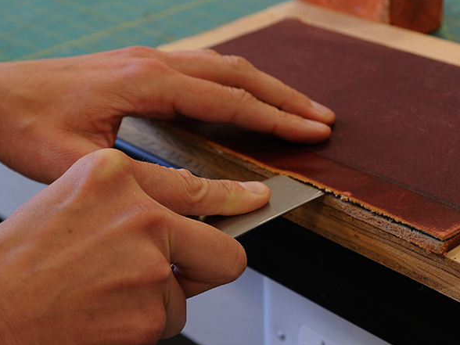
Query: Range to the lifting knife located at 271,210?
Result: 0.401 m
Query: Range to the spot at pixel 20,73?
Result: 0.462 m
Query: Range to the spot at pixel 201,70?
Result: 0.474 m
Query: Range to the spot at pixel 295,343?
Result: 0.488 m
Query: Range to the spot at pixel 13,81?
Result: 0.459 m
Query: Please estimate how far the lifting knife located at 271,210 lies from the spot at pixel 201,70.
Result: 0.105 m
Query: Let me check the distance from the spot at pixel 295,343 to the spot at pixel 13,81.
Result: 0.193 m
